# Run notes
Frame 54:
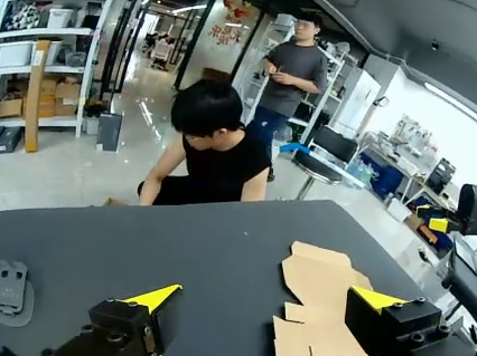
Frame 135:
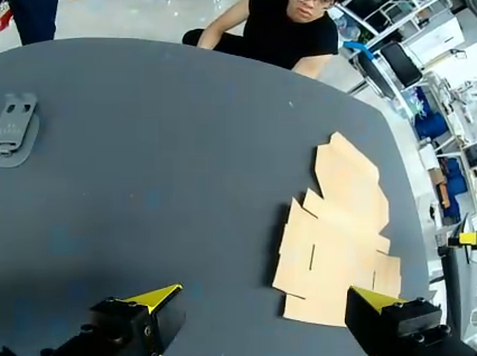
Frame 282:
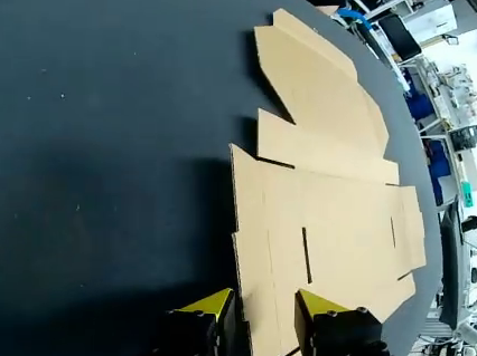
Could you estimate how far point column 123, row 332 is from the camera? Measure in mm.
89 millimetres.
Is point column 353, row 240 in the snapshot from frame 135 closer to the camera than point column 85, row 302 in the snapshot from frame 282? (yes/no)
No.
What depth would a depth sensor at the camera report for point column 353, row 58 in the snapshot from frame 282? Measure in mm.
376 millimetres.
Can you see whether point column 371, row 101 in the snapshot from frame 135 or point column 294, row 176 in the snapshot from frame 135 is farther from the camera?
Point column 371, row 101 in the snapshot from frame 135.
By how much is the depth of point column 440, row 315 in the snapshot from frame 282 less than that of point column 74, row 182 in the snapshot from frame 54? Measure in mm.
634 millimetres.
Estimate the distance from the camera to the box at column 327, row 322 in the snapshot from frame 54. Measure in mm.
364 millimetres.
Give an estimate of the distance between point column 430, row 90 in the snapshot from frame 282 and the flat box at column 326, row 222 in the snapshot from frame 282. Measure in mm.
4505 millimetres.
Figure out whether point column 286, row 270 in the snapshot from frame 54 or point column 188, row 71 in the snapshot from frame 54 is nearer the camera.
Point column 286, row 270 in the snapshot from frame 54.
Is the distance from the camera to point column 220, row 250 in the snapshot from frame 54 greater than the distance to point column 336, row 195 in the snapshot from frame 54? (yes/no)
No.
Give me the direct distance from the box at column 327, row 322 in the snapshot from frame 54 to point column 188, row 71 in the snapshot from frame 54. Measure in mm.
3538 millimetres.
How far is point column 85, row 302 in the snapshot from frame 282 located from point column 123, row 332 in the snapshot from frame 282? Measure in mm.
24 millimetres.
